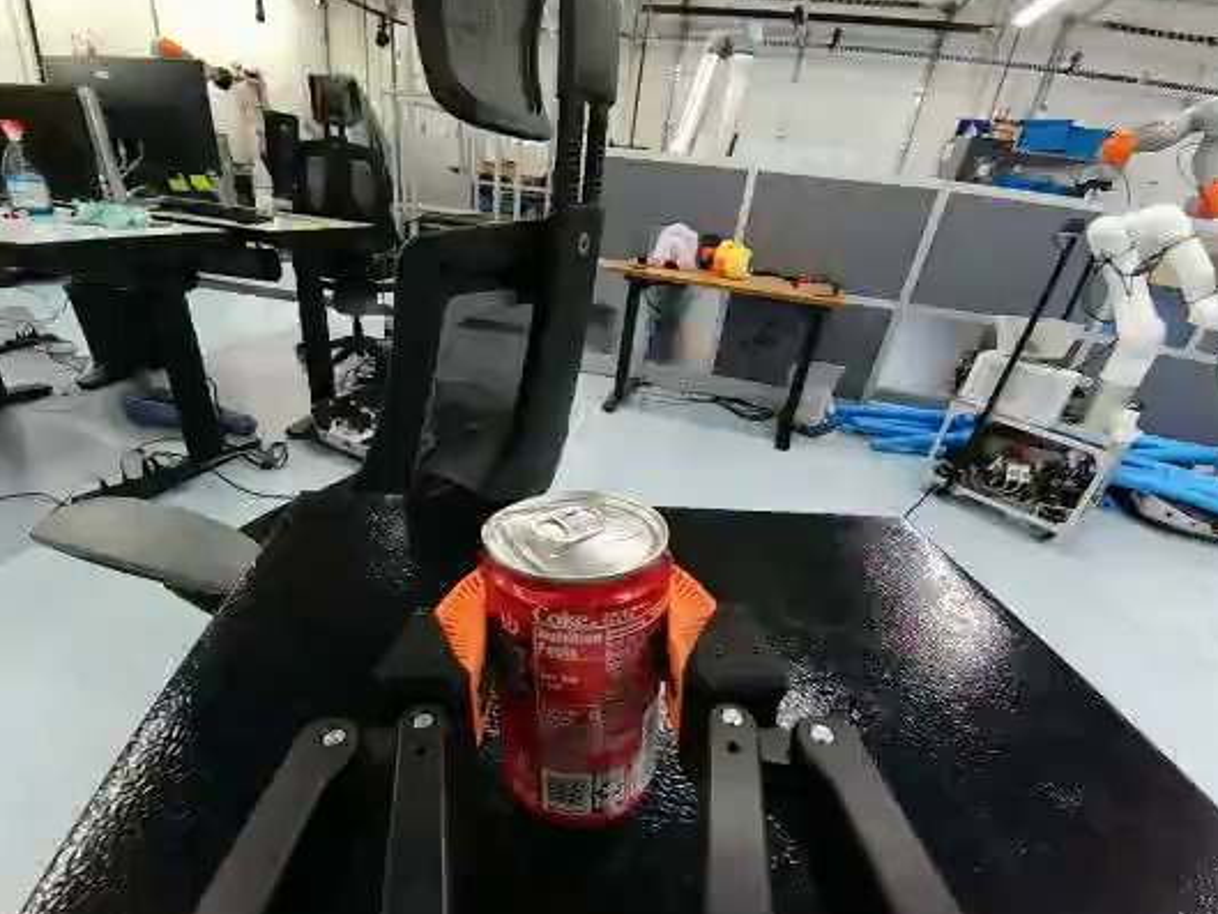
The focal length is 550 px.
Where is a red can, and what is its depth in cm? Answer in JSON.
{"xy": [579, 664], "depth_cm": 15.7}
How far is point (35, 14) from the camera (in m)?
4.799
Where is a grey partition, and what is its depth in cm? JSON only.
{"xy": [839, 252], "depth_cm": 259.2}
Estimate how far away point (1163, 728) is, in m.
1.360
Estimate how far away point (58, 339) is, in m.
2.877
